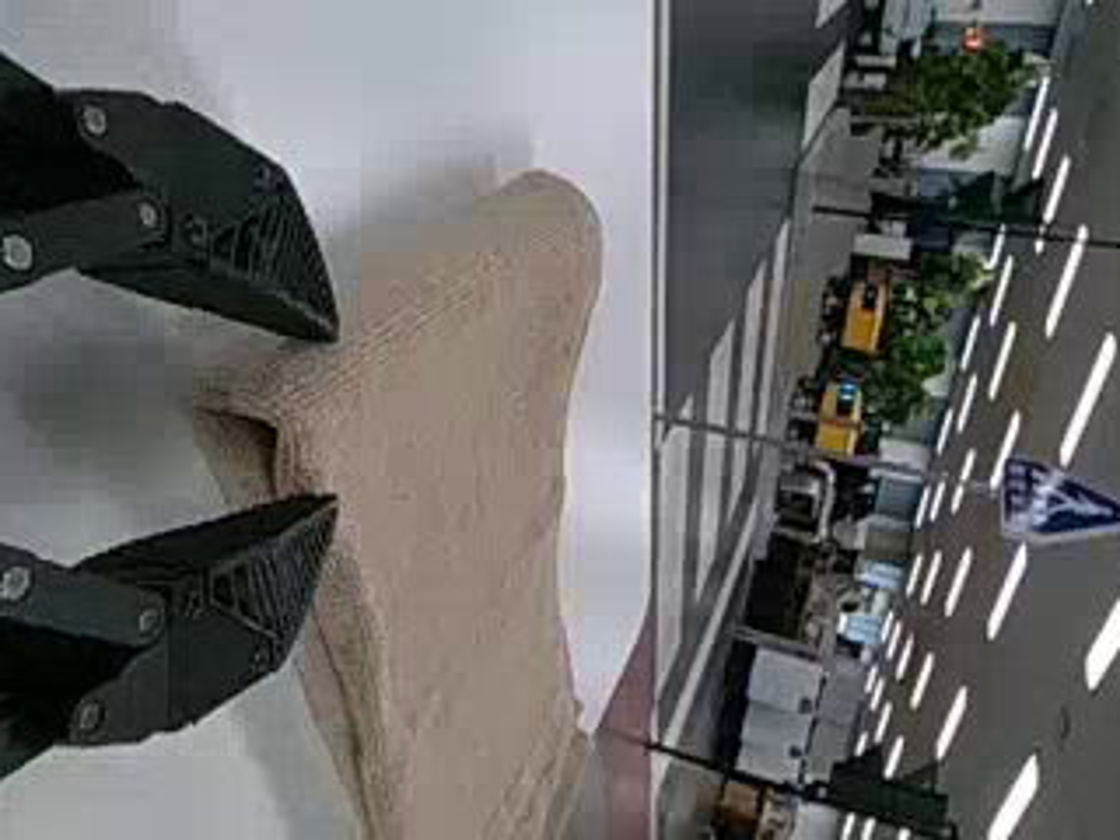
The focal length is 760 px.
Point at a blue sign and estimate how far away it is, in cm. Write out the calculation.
Location: (1055, 509)
Endpoints: (1002, 502), (1118, 502)
Size in pixels = 1118 - 1002 = 116 px
Real size ~ 43.9 cm
Depth = focal length * real size / size in pixels = 760 * 43.9 / 116 = 287.6 cm
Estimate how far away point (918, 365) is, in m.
10.818
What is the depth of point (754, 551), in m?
8.715
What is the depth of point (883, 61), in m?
8.327
